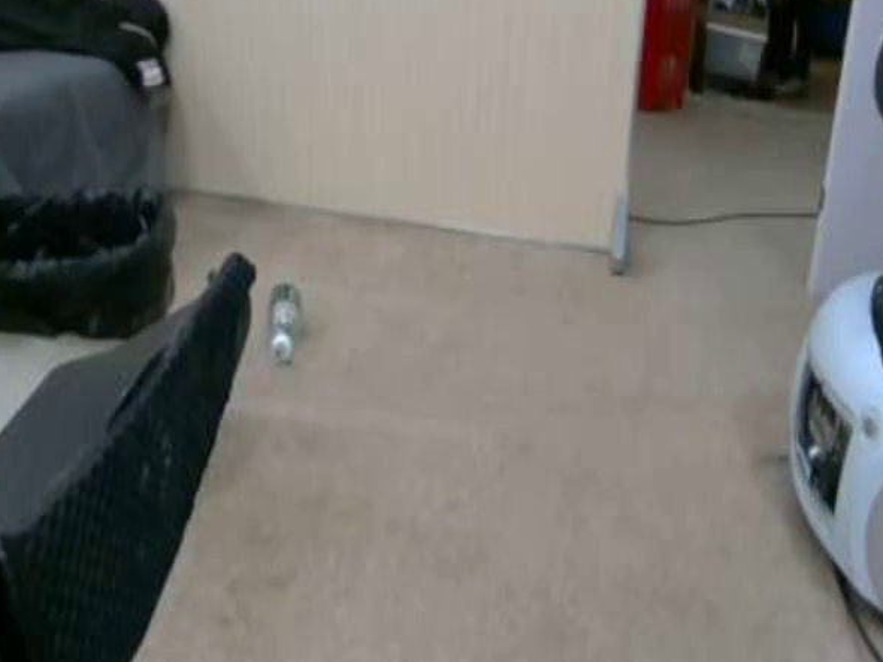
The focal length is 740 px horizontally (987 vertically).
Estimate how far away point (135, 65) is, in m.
1.634
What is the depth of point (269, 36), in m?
1.773
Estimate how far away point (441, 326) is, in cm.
136.9
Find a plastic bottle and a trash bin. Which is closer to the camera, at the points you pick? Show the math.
Plastic bottle: at (283, 319), depth ≈ 123.0 cm
Trash bin: at (17, 357), depth ≈ 75.8 cm
Comparison: 75.8 < 123.0
Closer to the camera: trash bin
